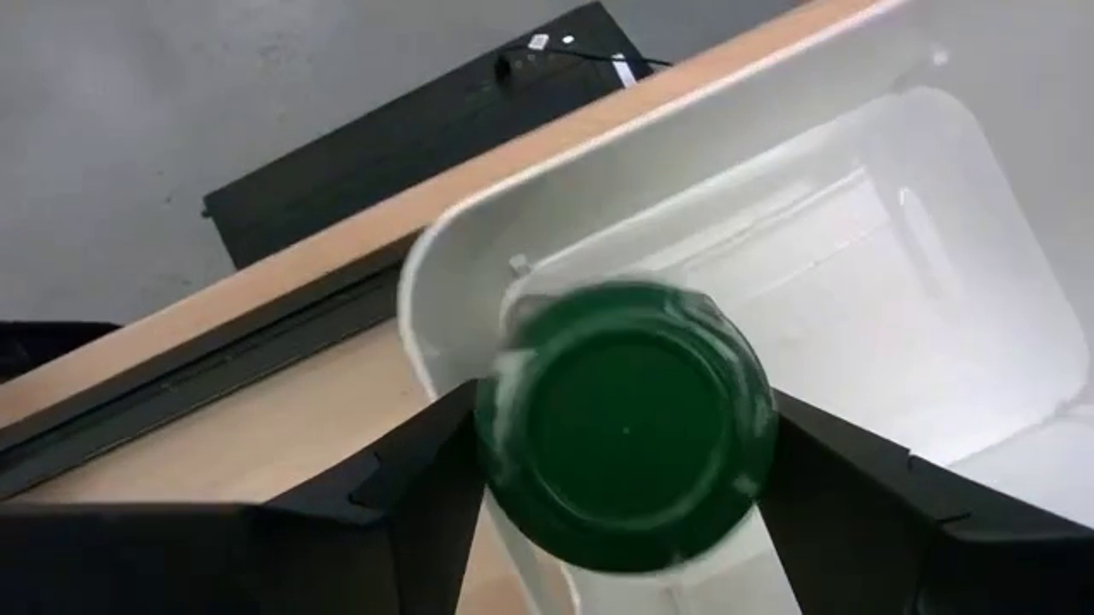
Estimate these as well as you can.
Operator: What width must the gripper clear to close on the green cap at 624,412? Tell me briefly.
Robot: Looks like 4.4 centimetres.
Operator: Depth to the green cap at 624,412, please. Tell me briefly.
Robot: 8.0 centimetres from the camera.
